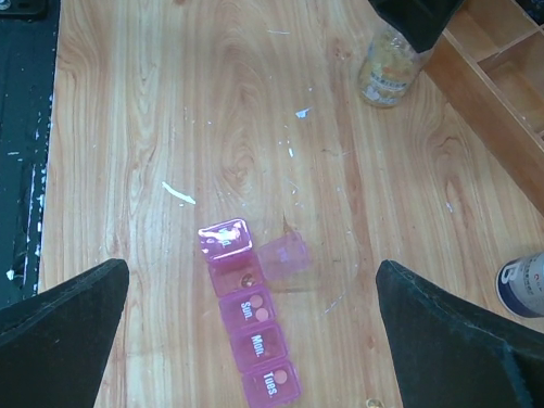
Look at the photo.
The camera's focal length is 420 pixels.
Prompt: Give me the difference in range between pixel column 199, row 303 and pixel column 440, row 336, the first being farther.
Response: From the viewpoint, pixel column 199, row 303 is farther than pixel column 440, row 336 by approximately 238 mm.

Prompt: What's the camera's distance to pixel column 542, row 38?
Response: The range from the camera to pixel column 542, row 38 is 399 mm.

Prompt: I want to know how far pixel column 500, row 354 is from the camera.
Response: Along the camera's viewing axis, pixel column 500, row 354 is 72 mm out.

